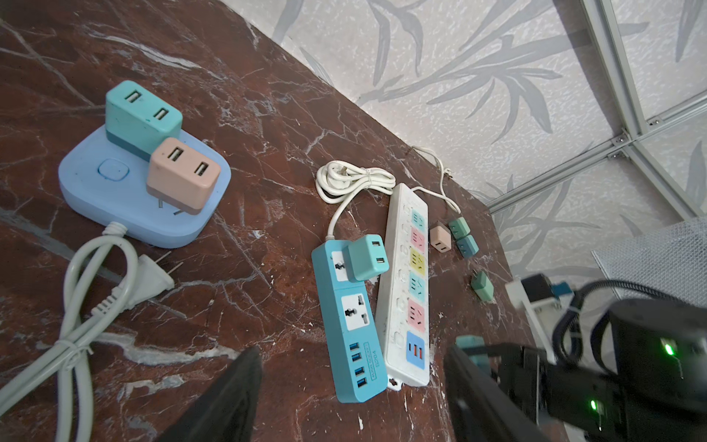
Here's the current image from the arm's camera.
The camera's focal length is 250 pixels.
Compute the distance from the fingertips to the blue power strip at 359,373.
=> around 18.9 centimetres
How far are the gripper fingertips from the teal plug at 143,120?
=> around 20.6 centimetres
